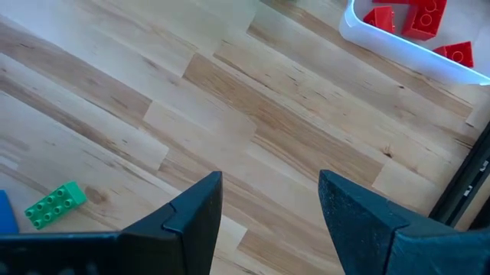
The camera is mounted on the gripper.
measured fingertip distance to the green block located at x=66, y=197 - 33 cm.
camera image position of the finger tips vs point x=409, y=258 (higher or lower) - Higher.
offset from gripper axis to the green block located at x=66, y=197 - Left: 25 cm, down: 13 cm.
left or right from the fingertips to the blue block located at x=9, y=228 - Left.
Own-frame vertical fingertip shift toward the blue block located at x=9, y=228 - Down.
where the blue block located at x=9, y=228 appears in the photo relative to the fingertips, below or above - Below.
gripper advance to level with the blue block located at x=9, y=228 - 17 cm.
